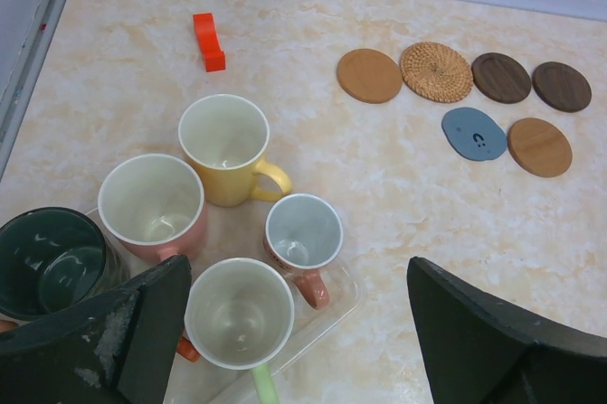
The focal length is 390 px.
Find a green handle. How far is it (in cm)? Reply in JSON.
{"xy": [261, 374], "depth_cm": 28.6}
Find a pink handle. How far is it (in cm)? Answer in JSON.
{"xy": [312, 286], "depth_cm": 33.9}
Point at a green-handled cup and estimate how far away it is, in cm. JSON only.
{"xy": [240, 311], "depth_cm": 38.8}
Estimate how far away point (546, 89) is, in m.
0.56
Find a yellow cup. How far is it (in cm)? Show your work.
Position in the image: (223, 131)
Edges: (209, 96), (249, 197)
Size in pixels = √((249 - 209)² + (197 - 96)²) = 109 px
Real size ≈ 10.6 cm
Depth = focal length × real size / size in pixels = 390 × 10.6 / 109 = 37.9 cm
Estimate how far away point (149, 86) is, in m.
0.48
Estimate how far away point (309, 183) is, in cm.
45.6
